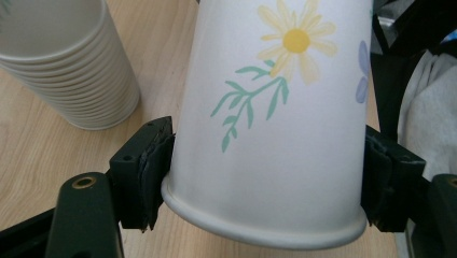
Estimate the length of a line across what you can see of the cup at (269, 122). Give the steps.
True span ≈ 5.8 cm
Opposite edges: (180, 121), (365, 125)
Span in pixels = √((365 − 180)² + (125 − 121)²) = 185 px
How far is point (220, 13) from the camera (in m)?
0.068
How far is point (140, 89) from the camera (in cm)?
22.8
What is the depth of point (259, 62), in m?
0.064
